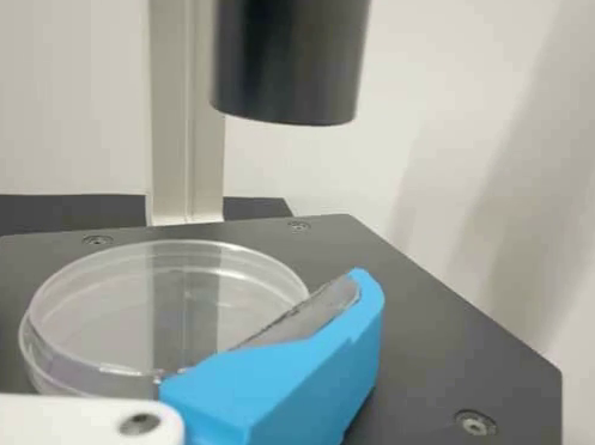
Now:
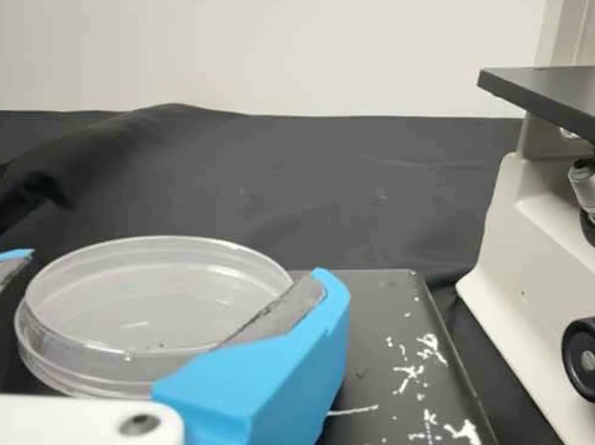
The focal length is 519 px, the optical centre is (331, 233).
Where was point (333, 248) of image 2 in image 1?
out of view
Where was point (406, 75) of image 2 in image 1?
[106, 97]
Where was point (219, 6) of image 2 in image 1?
out of view
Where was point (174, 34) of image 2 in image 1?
out of view
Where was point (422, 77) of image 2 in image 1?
[126, 99]
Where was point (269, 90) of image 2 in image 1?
out of view
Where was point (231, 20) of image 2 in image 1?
out of view
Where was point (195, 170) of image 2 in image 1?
out of view
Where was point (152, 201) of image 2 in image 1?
out of view
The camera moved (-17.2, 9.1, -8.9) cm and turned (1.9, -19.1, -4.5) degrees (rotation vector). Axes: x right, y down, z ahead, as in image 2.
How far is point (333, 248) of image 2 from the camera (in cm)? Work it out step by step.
Match in image 1: out of view, so can't triangulate
Depth by eye ≈ 49.9 cm
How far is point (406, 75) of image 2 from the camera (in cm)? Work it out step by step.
Match in image 1: (106, 97)
Lens distortion: small
Without the rotation = (106, 97) rotated by (-1.9, 19.1, 4.5) degrees = (302, 116)
Parallax in x = 302 − 406 = -104 px
Pixels from centre = 302 − 331 = -29 px
Depth = (focal length × move right − pixels from centre × move ahead) / parallax = (519 × (-17.2) − (-29) × (-8.9)) / (-104) = (-8926.8 − 258.1) / (-104) = -9184.9 / (-104) = 88.3 cm
